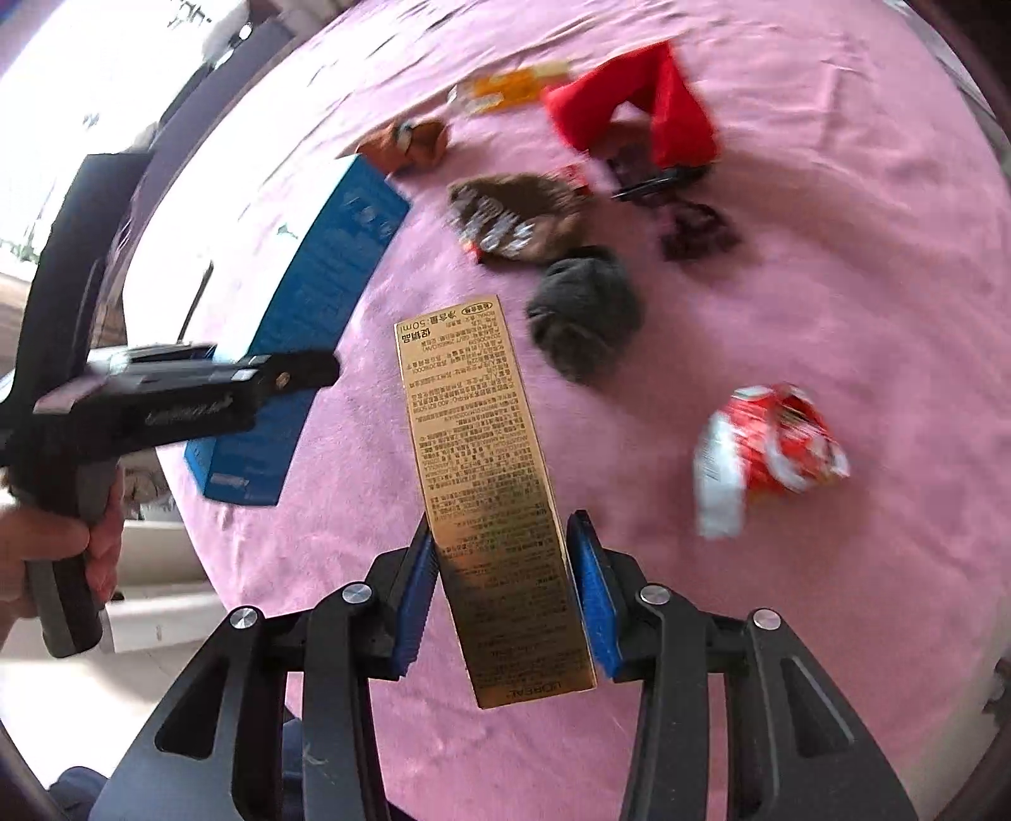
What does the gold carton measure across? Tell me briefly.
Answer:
Close to 37 mm.
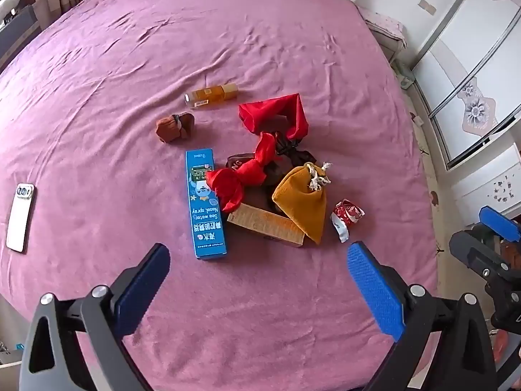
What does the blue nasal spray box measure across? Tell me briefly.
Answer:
Close to 46 mm.
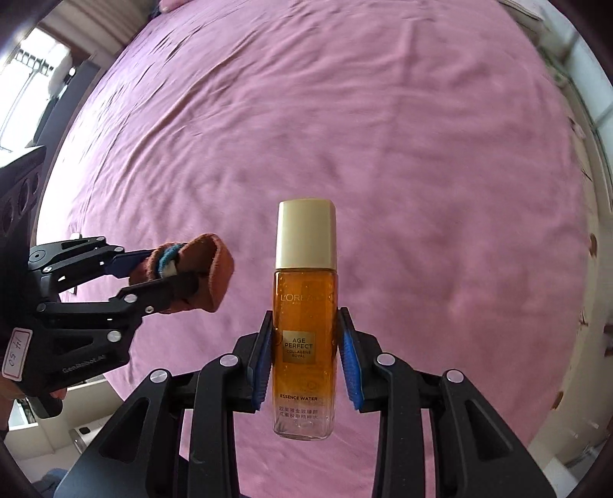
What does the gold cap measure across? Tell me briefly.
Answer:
Close to 28 mm.
